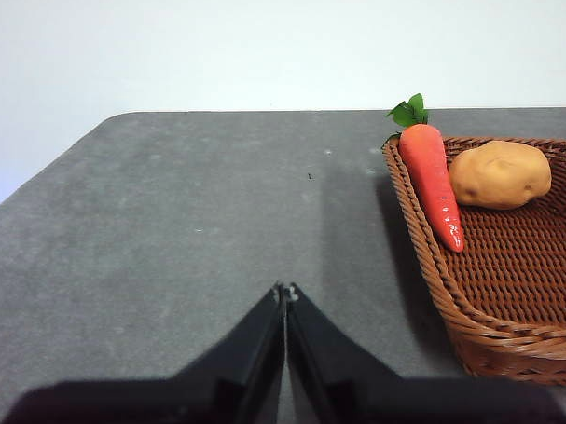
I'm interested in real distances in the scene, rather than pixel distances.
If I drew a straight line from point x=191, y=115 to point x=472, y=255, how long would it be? Close to 55.1 centimeters.
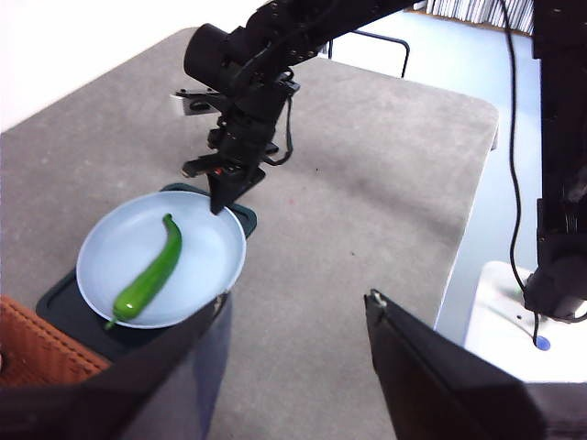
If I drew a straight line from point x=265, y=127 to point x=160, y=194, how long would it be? Close to 21.1 centimeters.
